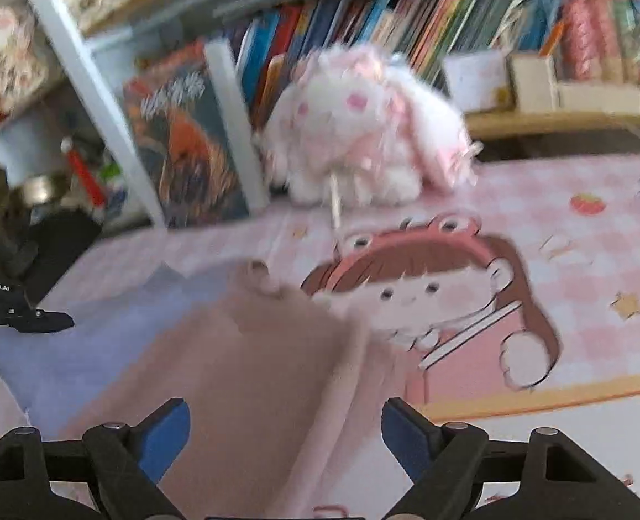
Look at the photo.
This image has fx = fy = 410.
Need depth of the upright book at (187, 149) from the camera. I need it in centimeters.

50.7

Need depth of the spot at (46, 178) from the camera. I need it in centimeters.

68.2

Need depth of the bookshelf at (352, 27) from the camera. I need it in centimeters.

46.4

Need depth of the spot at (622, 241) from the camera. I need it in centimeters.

30.0

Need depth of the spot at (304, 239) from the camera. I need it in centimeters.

45.2

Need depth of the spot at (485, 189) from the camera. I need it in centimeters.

41.8

